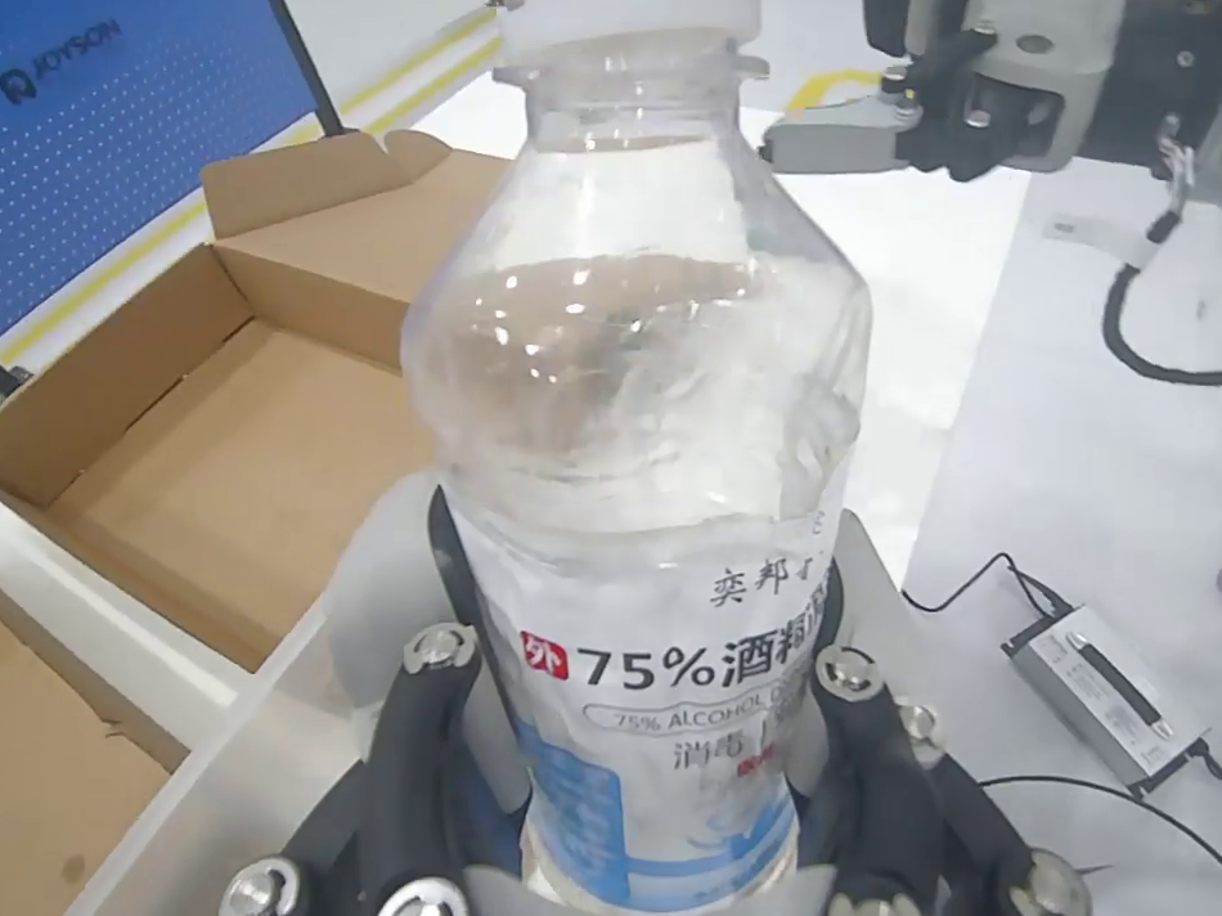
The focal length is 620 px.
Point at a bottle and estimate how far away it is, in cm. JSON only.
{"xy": [636, 363], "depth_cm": 7.0}
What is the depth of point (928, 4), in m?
0.25
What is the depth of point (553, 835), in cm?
11.6
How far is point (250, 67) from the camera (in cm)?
203.4
